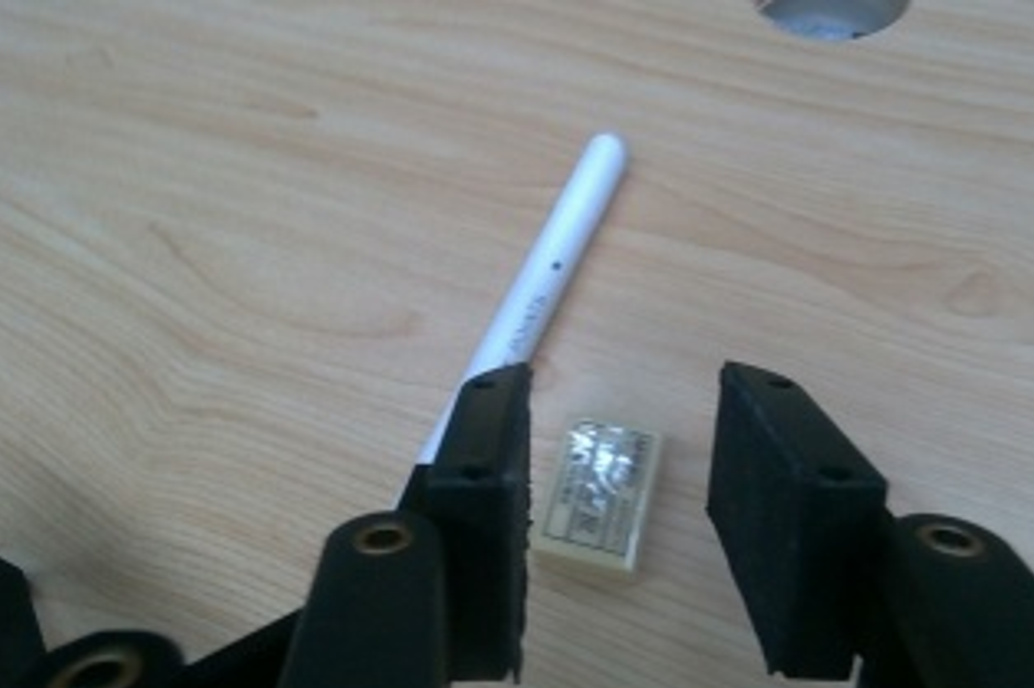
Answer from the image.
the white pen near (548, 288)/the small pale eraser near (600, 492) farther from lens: The white pen
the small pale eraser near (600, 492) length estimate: 30mm
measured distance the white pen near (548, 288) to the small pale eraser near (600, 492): 57mm
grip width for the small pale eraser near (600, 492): 20mm
